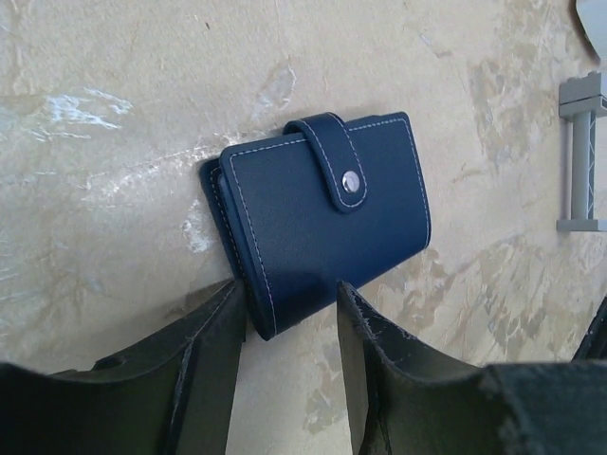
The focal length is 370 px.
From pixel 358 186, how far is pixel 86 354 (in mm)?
119

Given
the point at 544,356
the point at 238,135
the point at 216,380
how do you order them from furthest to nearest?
1. the point at 544,356
2. the point at 238,135
3. the point at 216,380

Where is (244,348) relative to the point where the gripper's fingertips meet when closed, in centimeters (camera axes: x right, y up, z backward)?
(-1.9, -2.5, -0.6)

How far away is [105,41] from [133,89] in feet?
0.056

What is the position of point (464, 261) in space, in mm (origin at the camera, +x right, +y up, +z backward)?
(103, -20, -246)

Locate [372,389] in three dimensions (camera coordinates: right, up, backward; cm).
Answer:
(1.2, -3.1, -7.3)

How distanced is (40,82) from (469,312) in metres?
0.257

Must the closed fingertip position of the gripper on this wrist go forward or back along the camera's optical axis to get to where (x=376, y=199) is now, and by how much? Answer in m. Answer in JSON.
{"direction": "forward", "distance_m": 0.022}

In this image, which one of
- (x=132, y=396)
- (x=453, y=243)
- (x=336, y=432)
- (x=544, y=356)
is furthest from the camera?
(x=544, y=356)

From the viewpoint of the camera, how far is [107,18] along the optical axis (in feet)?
0.408

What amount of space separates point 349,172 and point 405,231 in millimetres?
48

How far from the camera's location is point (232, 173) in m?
0.132

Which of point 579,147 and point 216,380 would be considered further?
point 579,147

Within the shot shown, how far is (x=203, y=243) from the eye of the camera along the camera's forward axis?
144mm

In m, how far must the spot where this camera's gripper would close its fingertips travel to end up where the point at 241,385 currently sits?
0.045

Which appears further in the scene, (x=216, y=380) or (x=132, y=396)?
(x=216, y=380)

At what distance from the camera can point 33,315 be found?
0.113 metres

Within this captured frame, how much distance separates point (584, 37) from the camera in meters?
0.368

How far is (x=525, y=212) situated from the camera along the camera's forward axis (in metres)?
0.298

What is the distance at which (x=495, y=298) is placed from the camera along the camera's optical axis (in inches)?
10.65

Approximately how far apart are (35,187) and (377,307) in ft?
0.519

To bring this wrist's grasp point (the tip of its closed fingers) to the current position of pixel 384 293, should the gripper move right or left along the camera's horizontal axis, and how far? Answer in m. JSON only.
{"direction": "right", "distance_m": 0.049}

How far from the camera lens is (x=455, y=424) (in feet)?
0.138

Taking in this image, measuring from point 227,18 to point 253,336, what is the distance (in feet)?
0.433

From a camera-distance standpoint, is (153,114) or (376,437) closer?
(376,437)

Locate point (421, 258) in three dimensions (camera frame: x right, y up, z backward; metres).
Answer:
(0.067, -0.017, -0.221)

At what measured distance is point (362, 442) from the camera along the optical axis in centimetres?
8.5
